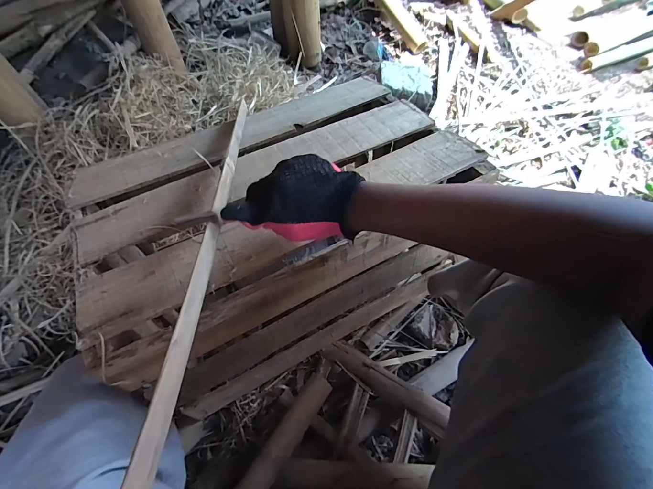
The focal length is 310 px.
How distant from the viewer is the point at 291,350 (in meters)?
0.591

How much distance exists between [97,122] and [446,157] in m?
0.912

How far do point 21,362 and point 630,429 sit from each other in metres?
1.054

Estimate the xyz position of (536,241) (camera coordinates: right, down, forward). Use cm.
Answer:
(18.7, -0.3, 27.9)

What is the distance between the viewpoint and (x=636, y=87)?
1.339m

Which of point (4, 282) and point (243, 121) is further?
point (4, 282)

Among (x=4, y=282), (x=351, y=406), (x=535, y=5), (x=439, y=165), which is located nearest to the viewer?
(x=439, y=165)

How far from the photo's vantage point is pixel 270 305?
435 millimetres

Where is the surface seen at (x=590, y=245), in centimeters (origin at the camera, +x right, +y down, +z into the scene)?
(20.6, 0.1, 24.5)

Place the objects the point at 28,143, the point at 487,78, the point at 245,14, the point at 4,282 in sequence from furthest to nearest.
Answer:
the point at 245,14, the point at 487,78, the point at 28,143, the point at 4,282

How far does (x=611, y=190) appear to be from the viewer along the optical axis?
1.034 meters

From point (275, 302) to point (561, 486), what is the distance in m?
0.355

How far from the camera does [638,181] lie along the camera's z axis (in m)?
1.045

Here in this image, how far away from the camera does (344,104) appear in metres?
0.595

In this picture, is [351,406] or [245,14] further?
[245,14]

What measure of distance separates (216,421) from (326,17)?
5.492ft

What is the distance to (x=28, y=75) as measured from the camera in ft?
3.362

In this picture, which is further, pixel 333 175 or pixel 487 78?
pixel 487 78

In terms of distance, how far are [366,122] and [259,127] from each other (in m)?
0.193

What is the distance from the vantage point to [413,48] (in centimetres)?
136.7

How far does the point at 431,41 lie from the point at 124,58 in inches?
50.60

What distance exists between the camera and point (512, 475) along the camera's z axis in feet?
1.049

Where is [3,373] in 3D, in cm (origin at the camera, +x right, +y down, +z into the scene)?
(-70.7, 28.3, 68.7)
